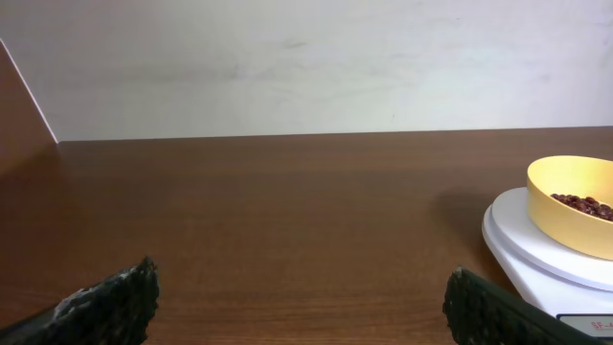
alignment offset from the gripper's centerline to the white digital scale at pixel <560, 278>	0.222 metres right; 0.128 metres down
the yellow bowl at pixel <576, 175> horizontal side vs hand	right
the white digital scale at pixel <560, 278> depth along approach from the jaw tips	0.130 metres
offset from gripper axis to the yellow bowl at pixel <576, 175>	0.287 metres right; 0.075 metres down
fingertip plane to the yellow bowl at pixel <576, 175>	0.223 metres
